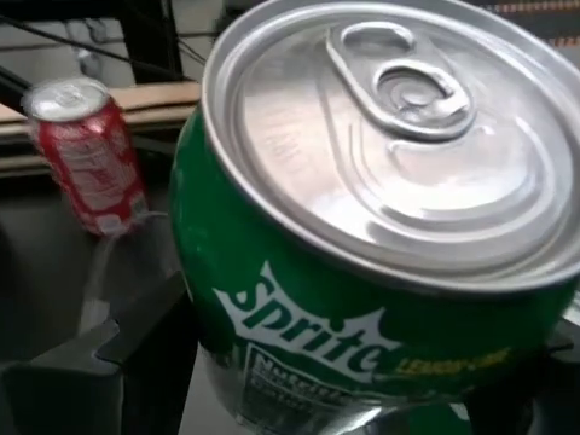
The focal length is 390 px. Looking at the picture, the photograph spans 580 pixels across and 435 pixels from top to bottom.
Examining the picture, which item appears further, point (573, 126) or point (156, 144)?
point (156, 144)

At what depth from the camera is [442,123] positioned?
0.216 feet

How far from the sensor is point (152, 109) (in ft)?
1.507

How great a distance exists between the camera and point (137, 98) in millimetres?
472

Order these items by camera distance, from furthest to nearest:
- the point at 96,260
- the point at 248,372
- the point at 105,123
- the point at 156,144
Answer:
the point at 156,144
the point at 96,260
the point at 105,123
the point at 248,372

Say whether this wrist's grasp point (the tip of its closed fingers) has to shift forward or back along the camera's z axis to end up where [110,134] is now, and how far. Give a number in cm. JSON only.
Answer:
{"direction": "forward", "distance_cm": 16.8}

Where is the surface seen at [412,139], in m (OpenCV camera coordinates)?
(0.020, -0.013, 0.065)

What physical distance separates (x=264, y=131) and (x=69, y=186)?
0.921 ft

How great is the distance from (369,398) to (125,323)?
1.80 inches

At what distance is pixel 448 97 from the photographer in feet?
0.225

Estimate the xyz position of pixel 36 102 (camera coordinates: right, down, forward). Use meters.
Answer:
(-0.179, -0.082, 0.265)

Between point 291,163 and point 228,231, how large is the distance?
0.048 feet

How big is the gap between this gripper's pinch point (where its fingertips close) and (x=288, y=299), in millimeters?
50

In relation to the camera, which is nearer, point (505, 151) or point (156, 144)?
point (505, 151)

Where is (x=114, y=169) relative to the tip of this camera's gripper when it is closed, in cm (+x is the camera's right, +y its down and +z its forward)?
(-14.1, -5.6, 18.4)

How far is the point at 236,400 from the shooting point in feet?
0.317

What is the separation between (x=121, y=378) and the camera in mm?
59

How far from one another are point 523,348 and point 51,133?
0.953 feet

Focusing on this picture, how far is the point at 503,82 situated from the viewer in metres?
0.074

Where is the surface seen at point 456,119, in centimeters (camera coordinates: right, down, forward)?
(2.8, -1.6, 6.6)

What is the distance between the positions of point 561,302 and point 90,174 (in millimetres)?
296

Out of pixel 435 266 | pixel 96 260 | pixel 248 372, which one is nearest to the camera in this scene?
pixel 435 266

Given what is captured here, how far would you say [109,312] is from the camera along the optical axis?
0.977 feet

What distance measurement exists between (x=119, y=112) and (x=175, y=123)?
14.3 cm

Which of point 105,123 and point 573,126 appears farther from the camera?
point 105,123

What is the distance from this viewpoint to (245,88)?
6.6 cm

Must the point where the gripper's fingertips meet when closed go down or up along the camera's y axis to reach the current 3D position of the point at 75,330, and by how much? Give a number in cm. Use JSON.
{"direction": "down", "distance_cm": 6.7}
